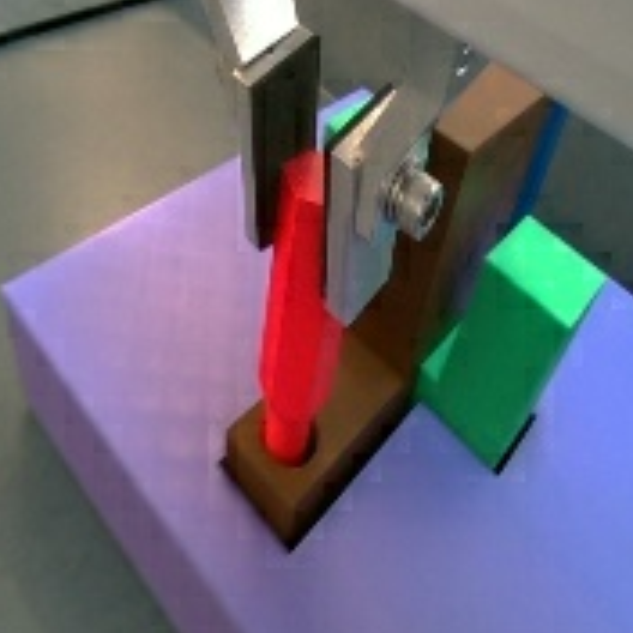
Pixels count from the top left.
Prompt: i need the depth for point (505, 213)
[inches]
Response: Around 8.3 inches.

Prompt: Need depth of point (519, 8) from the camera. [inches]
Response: Roughly 2.6 inches.

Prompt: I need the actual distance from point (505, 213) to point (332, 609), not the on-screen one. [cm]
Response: About 12.3 centimetres apart.

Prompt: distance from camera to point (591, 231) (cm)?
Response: Roughly 36.2 centimetres.

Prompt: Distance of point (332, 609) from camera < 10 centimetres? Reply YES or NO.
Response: NO

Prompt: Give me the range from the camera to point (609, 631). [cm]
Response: Around 17.8 centimetres.

